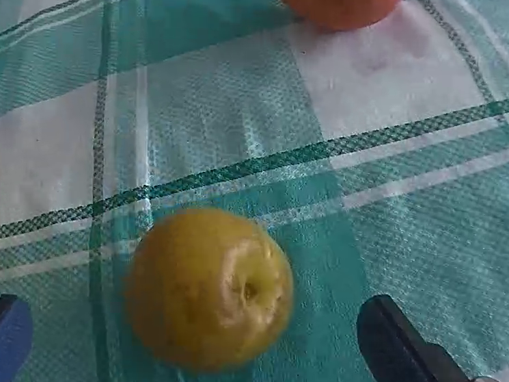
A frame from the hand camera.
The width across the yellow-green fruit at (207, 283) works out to 4.6 cm.
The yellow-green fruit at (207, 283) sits 10.0 cm from the camera.
